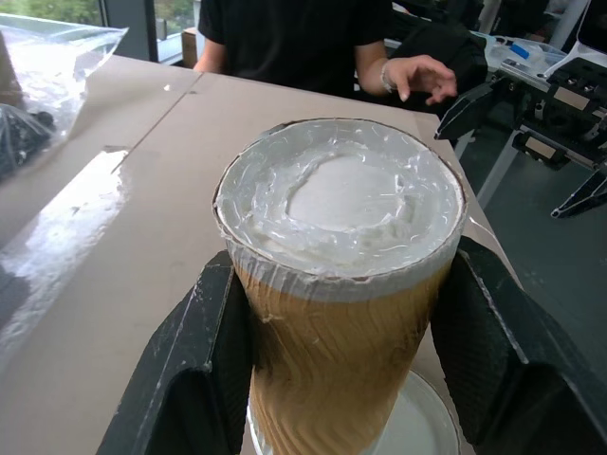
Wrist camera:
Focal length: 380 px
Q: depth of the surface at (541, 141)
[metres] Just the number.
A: 0.236
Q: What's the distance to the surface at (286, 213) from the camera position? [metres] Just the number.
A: 0.074
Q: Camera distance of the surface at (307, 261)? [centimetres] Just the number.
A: 6.3
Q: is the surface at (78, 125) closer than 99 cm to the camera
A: yep
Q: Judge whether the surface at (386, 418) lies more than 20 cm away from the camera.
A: nope
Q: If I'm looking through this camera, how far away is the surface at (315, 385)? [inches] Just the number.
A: 2.9
